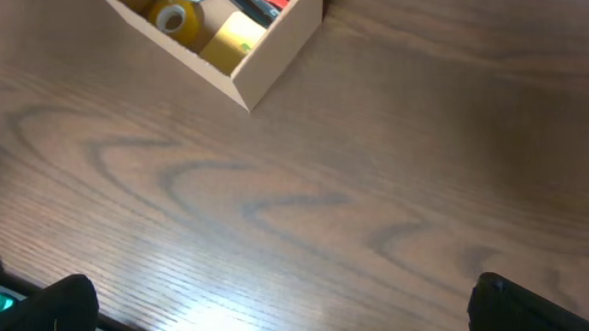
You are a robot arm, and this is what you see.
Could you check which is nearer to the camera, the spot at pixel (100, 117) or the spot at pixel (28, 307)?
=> The spot at pixel (28, 307).
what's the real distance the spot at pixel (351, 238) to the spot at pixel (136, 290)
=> 23.4cm.
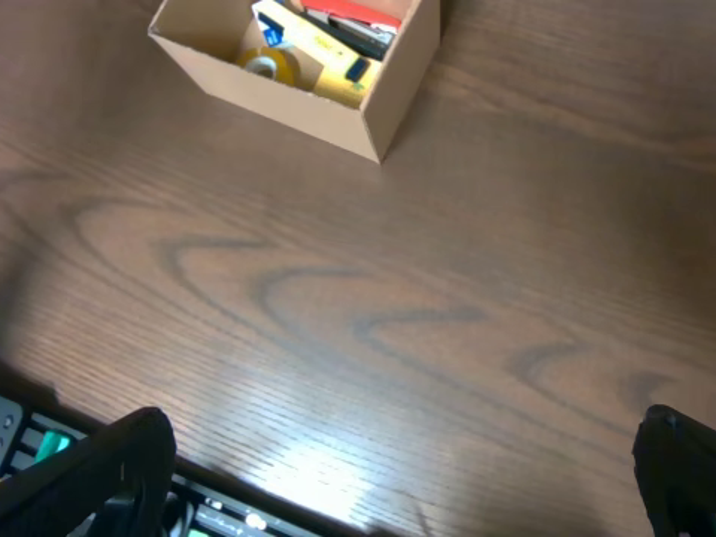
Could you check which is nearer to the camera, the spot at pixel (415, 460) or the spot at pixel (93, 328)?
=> The spot at pixel (415, 460).
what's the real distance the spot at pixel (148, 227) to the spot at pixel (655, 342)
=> 46.0cm.
